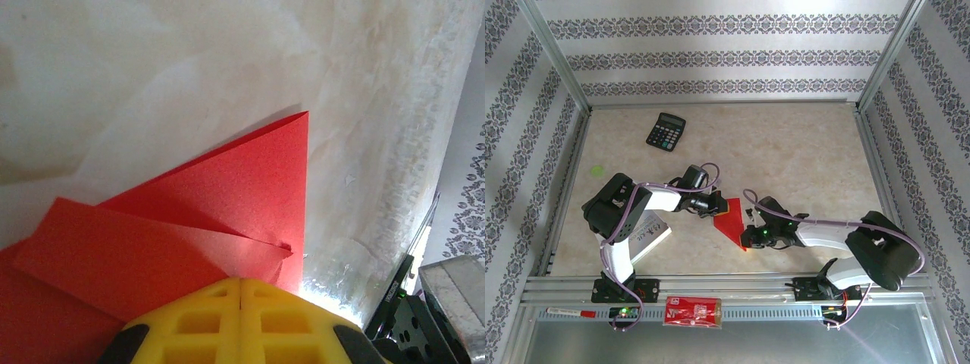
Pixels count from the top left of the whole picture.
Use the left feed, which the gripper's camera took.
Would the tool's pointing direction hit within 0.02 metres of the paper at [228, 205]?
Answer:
No.
